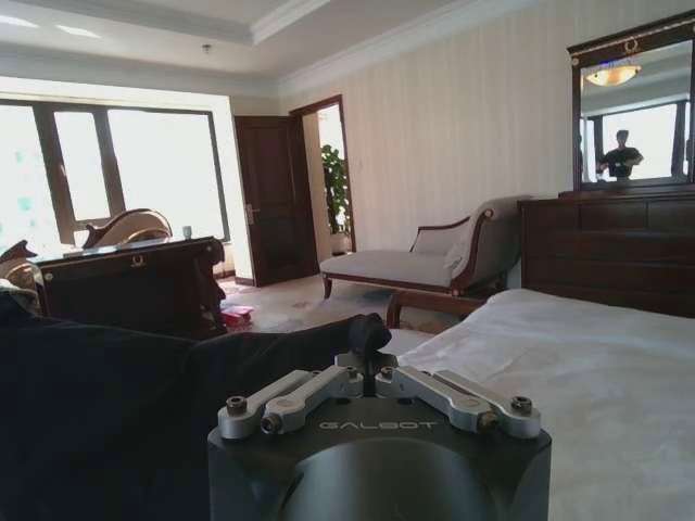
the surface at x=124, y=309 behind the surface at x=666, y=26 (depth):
0.57 metres
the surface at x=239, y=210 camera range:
5.07 metres
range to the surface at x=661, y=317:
1.17 metres
